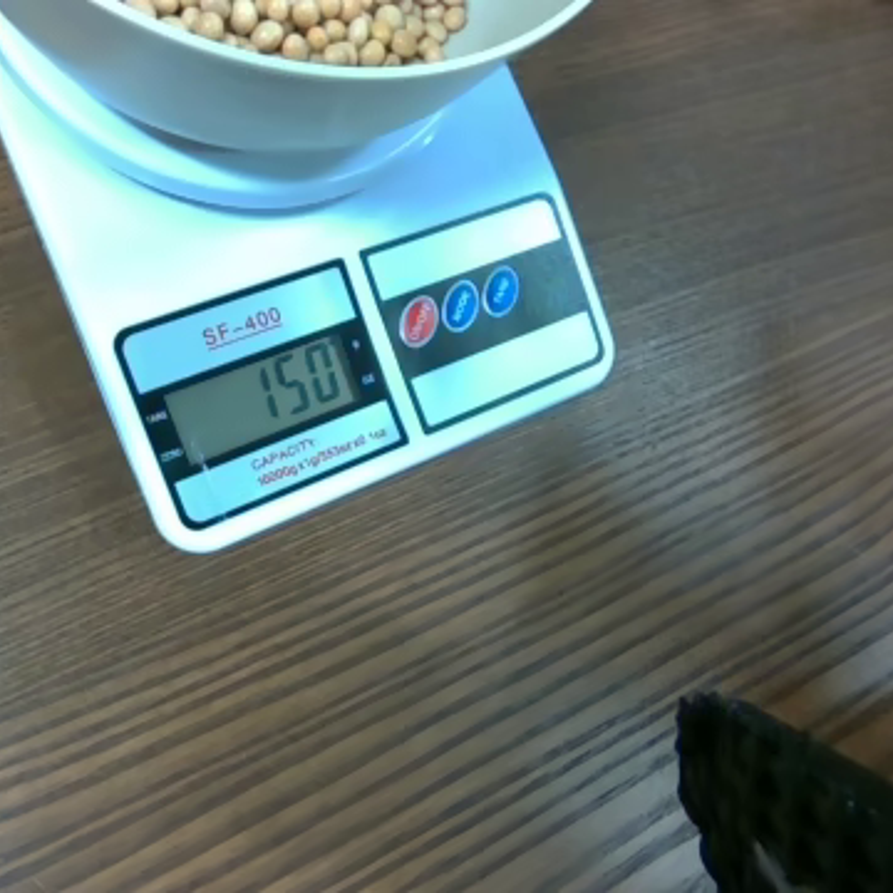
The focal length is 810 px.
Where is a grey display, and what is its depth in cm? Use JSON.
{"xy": [279, 393], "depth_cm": 21.8}
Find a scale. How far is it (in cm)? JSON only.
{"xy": [338, 311], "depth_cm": 22.4}
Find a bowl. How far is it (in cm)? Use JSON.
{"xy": [229, 97], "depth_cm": 15.3}
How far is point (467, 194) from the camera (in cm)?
23.9
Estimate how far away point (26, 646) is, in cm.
20.8
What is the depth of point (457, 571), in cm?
24.3
